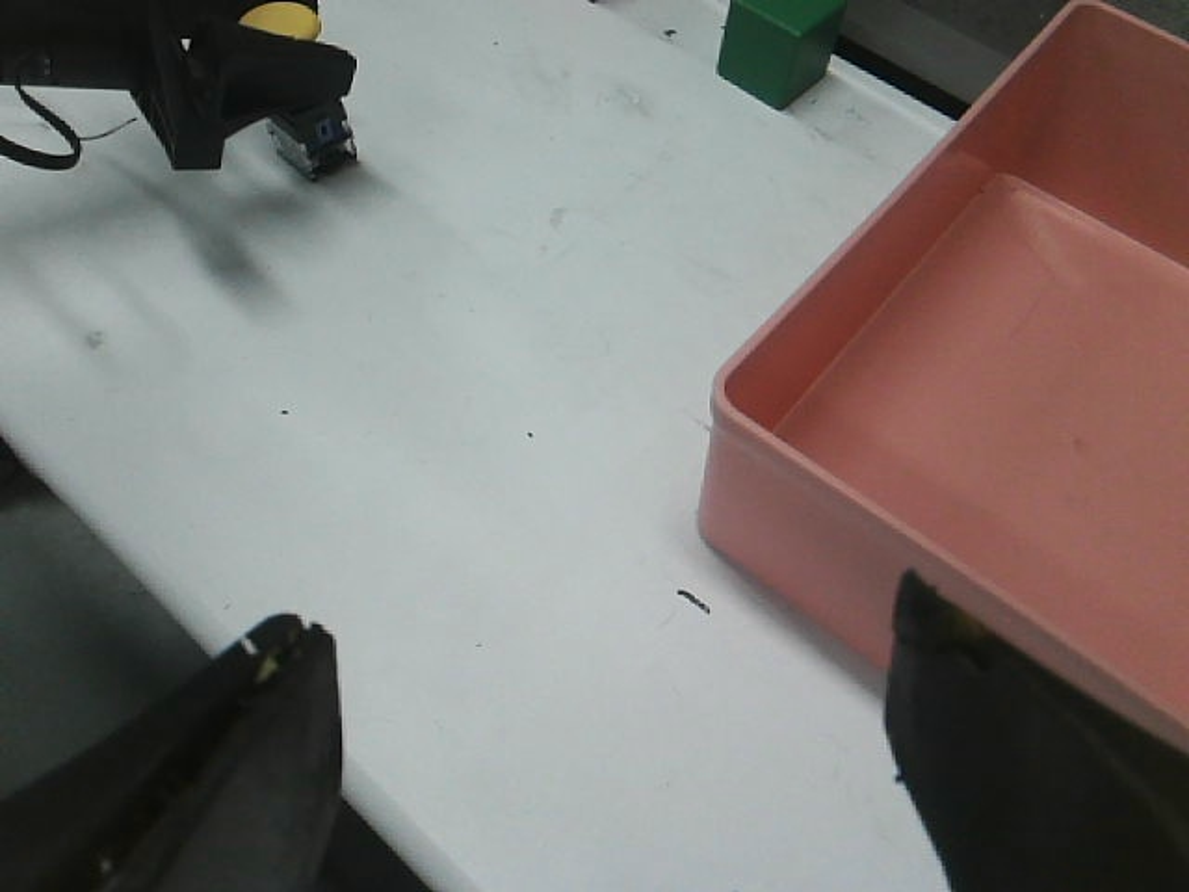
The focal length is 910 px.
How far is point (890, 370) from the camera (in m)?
0.431
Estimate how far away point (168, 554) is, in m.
0.362
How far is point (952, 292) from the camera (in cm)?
46.0
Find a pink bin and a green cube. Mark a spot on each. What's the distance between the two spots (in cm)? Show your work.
Pink bin: at (959, 409), depth ≈ 42.2 cm
Green cube: at (777, 41), depth ≈ 50.5 cm
Offset across the image ≈ 21.3 cm
Depth offset = 50.5 - 42.2 = 8.3 cm
Straight-line distance = √(offset across the image² + depth offset²) = √(21.3² + 8.3²) = 22.9 cm
